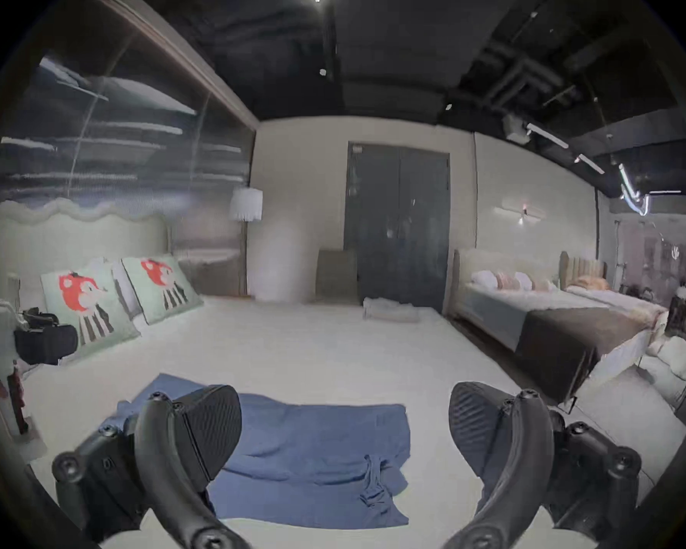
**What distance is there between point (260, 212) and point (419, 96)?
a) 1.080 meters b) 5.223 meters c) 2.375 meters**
c

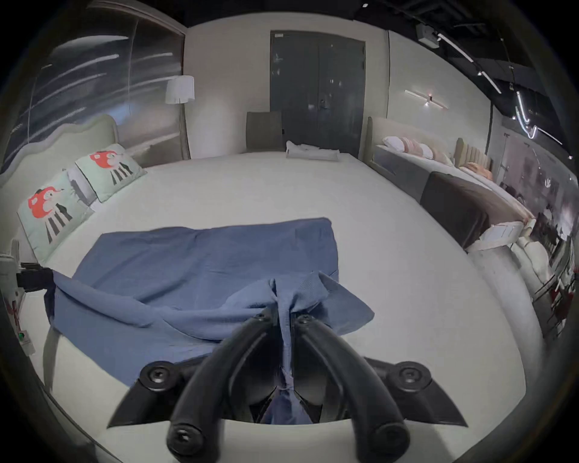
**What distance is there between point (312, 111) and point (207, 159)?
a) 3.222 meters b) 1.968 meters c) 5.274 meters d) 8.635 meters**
b

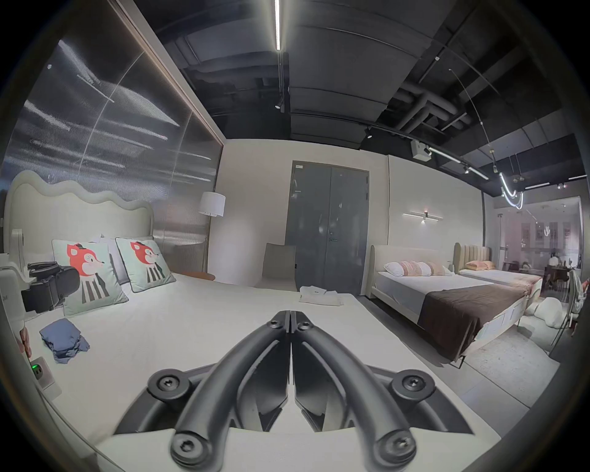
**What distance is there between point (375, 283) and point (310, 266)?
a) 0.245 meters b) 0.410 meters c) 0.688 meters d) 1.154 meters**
d

